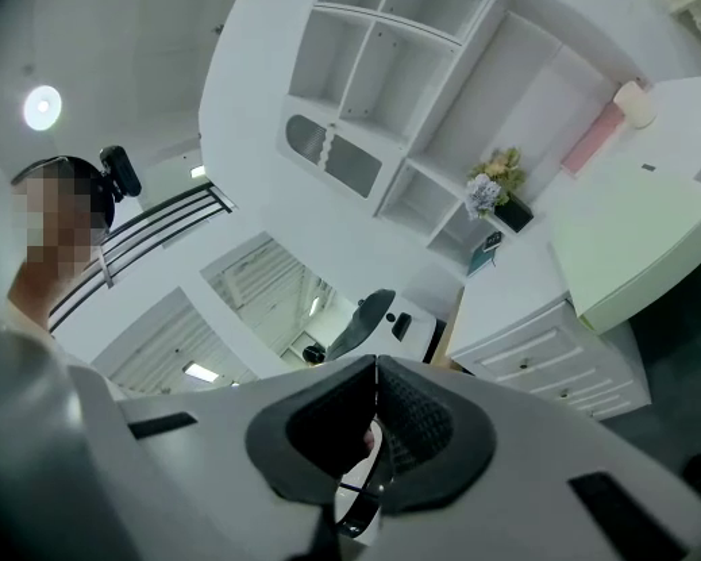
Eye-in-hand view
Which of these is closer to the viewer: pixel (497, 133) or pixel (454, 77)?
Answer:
pixel (454, 77)
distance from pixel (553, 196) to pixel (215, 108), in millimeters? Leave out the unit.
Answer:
2598
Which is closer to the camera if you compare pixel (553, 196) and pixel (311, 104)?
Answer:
pixel (553, 196)
